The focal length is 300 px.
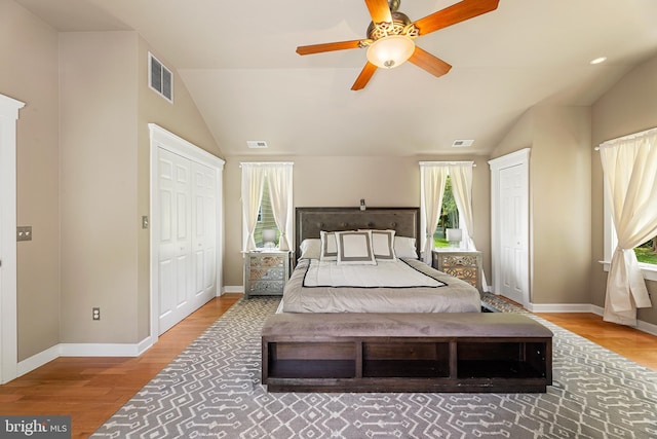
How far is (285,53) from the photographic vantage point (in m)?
3.22

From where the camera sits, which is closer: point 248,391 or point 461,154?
point 248,391

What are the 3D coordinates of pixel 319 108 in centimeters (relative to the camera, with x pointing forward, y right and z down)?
(421, -12, -156)

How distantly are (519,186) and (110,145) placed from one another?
516 centimetres

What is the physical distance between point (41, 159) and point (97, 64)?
1026 millimetres

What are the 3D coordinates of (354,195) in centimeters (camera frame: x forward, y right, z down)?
(523, 46, -41)

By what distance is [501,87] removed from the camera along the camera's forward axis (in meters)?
3.85

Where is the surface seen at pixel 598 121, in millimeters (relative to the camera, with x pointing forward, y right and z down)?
(4000, 3618, -1304)

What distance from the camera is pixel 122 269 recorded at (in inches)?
112

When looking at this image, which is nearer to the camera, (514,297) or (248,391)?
(248,391)

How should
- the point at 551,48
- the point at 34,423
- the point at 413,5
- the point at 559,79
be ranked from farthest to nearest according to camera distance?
the point at 559,79 → the point at 551,48 → the point at 413,5 → the point at 34,423

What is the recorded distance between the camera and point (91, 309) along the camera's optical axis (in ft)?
9.37

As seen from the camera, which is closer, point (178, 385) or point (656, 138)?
point (178, 385)

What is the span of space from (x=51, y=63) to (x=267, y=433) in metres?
3.65

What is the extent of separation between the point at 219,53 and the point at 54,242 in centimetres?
247

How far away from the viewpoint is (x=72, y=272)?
286 cm

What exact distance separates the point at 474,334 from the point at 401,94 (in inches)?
120

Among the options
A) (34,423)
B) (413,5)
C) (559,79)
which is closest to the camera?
(34,423)

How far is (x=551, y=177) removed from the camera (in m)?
4.12

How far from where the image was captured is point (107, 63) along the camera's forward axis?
9.35ft

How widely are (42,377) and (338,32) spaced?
393cm

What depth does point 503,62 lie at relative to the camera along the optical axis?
3391 mm

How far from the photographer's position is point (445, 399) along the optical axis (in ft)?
7.00
